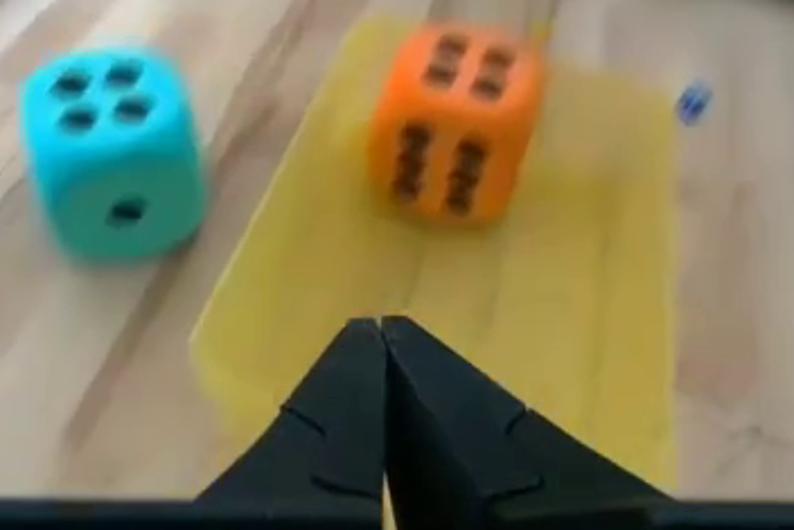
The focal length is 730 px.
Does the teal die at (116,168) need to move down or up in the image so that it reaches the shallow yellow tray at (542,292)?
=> down
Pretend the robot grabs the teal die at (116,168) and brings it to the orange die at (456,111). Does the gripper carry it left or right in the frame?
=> right
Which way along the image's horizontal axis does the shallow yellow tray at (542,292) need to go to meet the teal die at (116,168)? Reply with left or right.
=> left
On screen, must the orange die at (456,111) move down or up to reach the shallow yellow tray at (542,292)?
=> down
